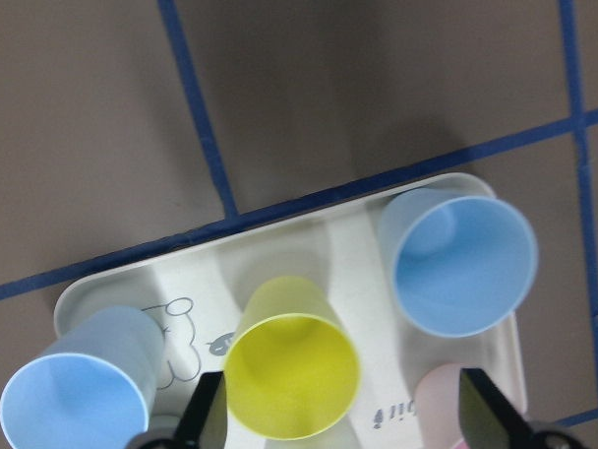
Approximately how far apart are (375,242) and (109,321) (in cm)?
17.6

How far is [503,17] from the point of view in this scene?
282 millimetres

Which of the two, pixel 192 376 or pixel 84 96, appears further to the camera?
pixel 192 376

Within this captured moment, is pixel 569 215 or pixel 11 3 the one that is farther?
pixel 569 215

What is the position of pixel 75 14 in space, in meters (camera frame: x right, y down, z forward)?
(-0.128, -0.121, 0.263)

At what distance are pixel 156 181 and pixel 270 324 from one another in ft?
0.389

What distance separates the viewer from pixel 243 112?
284mm

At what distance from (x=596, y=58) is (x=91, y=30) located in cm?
31.6

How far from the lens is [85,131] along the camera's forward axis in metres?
0.280

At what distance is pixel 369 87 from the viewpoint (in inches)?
11.27

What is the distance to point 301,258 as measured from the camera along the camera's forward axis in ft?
1.017

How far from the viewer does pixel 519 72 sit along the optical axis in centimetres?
29.1

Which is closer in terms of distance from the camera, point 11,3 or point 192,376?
point 11,3

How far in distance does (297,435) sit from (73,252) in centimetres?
18.3

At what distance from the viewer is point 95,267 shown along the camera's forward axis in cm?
30.3

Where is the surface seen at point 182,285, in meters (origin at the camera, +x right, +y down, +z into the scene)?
(-0.078, 0.041, 0.308)

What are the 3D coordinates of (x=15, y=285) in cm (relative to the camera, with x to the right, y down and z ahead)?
(-18.6, 4.0, 30.1)

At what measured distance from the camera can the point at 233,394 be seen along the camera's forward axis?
0.234m

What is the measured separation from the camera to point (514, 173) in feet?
1.014

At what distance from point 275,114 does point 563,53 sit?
19.0cm

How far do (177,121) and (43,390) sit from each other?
0.565 ft
